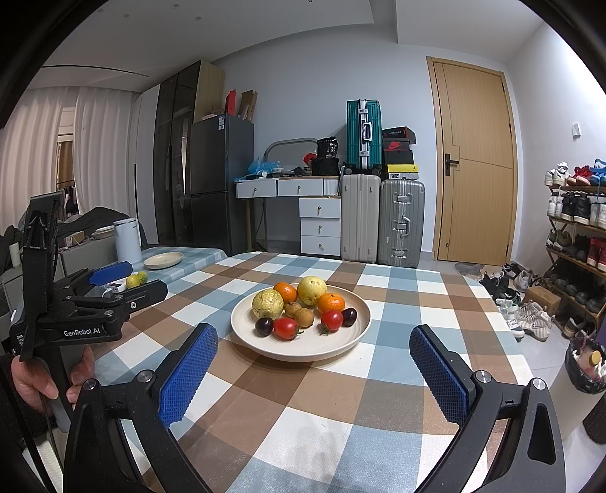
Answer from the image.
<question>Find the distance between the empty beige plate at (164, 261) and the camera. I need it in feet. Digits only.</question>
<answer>2.9</answer>
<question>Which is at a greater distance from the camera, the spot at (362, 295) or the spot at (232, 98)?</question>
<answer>spot at (232, 98)</answer>
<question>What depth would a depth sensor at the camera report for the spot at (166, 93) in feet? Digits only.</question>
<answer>6.7</answer>
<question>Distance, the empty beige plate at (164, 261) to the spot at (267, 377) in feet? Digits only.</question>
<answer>3.0</answer>
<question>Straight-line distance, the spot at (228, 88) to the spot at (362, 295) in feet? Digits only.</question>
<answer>10.8</answer>
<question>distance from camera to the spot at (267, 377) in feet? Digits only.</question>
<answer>0.8</answer>
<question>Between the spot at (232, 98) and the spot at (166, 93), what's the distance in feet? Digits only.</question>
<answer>3.6</answer>
